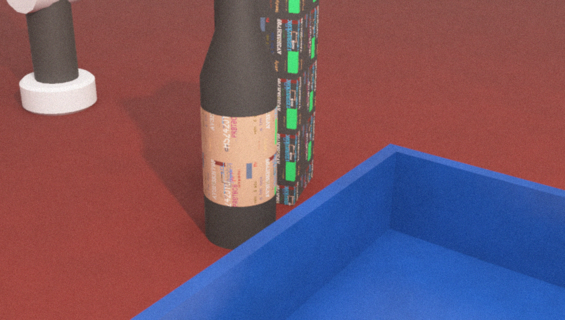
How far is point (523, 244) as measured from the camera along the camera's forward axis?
20.32 inches

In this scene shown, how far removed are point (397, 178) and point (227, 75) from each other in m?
0.167

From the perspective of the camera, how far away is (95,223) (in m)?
0.591

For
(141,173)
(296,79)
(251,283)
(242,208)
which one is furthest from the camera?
(141,173)

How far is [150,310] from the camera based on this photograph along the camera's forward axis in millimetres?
361

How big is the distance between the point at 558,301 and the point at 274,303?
0.208 m

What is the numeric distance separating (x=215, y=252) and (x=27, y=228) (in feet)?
0.545

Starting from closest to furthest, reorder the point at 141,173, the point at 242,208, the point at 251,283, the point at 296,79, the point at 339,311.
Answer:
the point at 251,283
the point at 339,311
the point at 242,208
the point at 296,79
the point at 141,173

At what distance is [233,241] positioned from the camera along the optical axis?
553mm

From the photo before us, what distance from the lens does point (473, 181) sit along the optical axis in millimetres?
523

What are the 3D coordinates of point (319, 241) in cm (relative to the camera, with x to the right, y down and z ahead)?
(2.6, 5.7, 48.2)

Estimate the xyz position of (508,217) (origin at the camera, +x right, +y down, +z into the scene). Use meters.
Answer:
(0.170, 0.043, 0.516)

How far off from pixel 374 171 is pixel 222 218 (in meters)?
0.126

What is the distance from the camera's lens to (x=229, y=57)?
0.497 meters

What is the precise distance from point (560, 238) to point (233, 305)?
24.9 cm

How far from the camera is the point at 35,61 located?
2.679 feet

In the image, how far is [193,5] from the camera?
1398 mm

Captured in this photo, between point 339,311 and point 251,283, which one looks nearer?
point 251,283

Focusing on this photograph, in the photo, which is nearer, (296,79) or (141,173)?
(296,79)

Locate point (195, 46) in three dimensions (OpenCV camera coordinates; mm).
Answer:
(-142, -185, 1116)

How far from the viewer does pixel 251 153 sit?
0.522m

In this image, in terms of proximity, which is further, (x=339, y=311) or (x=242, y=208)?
(x=242, y=208)

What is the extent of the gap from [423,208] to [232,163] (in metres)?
0.161
